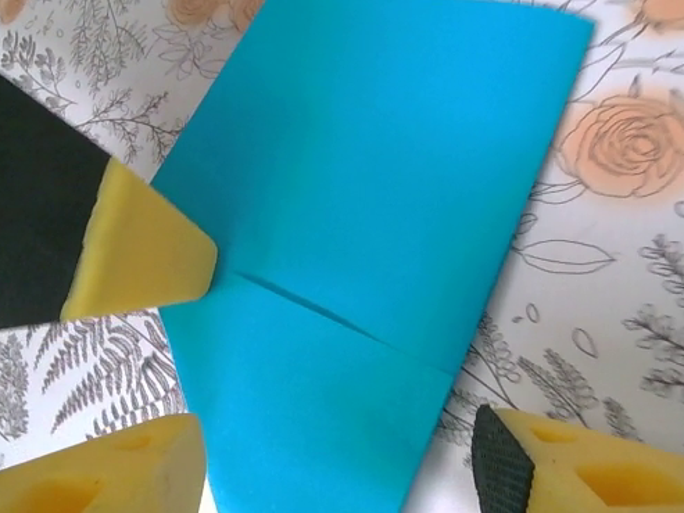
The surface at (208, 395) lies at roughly 15.5 centimeters from the camera.
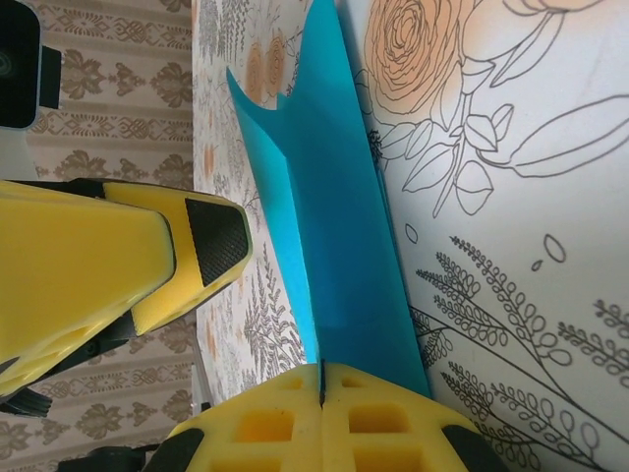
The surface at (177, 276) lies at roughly 12.6 centimeters from the camera.
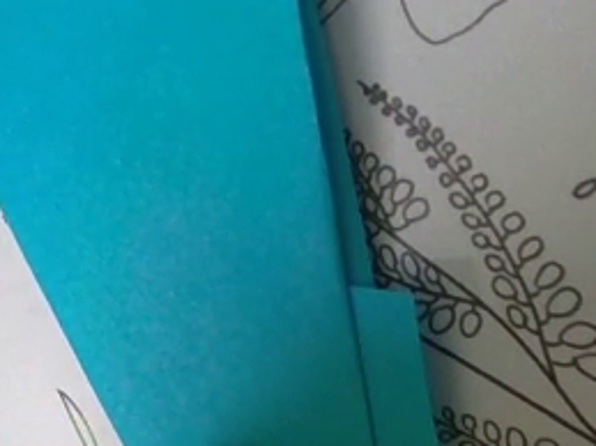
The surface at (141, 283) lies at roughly 8.8 centimeters from the camera.
